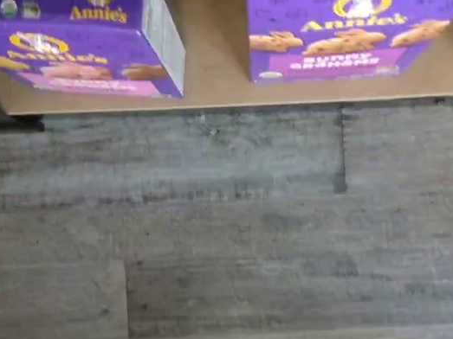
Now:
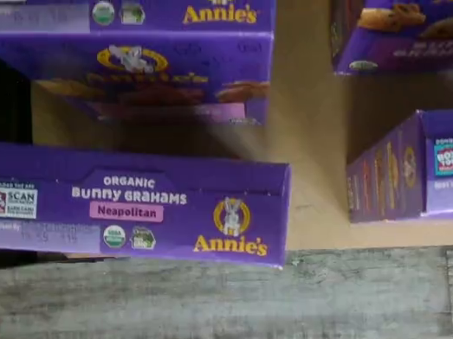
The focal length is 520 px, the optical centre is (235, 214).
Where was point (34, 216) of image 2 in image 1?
out of view
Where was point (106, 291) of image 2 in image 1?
[46, 159]
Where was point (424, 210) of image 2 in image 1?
out of view
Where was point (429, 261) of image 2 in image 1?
[327, 129]
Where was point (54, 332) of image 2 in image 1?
[1, 195]
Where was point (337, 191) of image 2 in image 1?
[238, 55]
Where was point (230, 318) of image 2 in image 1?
[157, 182]
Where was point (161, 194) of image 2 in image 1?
out of view
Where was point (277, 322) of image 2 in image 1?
[197, 184]
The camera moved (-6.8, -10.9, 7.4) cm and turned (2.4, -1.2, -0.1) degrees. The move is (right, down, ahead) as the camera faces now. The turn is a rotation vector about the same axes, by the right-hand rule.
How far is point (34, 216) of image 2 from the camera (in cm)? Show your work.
Match in image 1: out of view, so can't triangulate
Estimated depth ≈ 22.5 cm
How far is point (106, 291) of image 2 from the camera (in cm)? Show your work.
Match in image 1: (46, 159)
Lens distortion: small
With the camera's turn undone = (46, 159) rotated by (-2.4, 1.2, 0.1) degrees = (59, 181)
Disparity in y = 181 - 291 = -110 px
Pixels from centre = 181 - 214 = -33 px
Depth = (focal length × move down - pixels from centre × move ahead) / disparity = (520 × (-10.9) - (-33) × 7.4) / (-110) = (-5668 - (-244.2)) / (-110) = -5423.8 / (-110) = 49.3 cm
